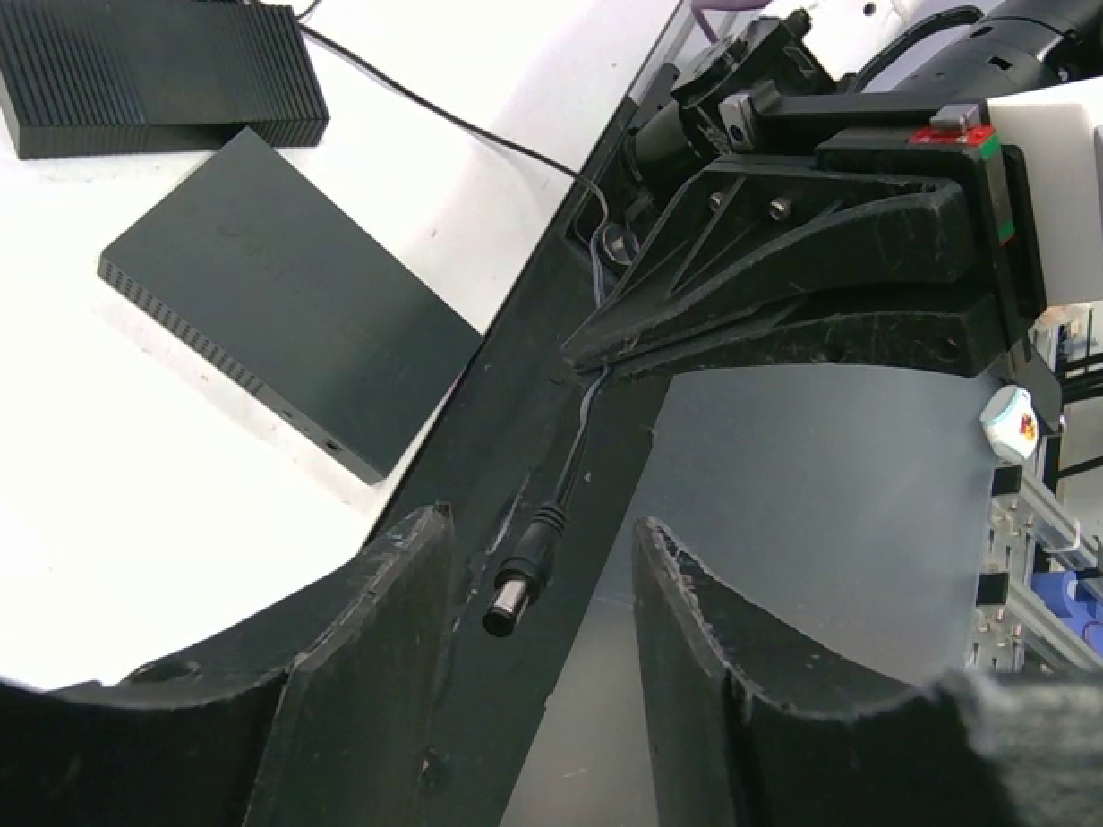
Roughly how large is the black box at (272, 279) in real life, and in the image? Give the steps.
Real size ~ 15.6 cm
Edges: (167, 197), (435, 405)
Apparent size = sqrt((435 - 167)**2 + (405 - 197)**2) = 339 px
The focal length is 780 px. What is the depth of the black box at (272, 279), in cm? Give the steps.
Distance from the camera = focal length * real size / apparent size = 780 * 15.6 / 339 = 35.9 cm
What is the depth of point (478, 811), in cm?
39.3
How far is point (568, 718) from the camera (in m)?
0.434
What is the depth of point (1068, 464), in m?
2.376
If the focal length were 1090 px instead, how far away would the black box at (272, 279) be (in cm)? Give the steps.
Distance from the camera = focal length * real size / apparent size = 1090 * 15.6 / 339 = 50.2 cm
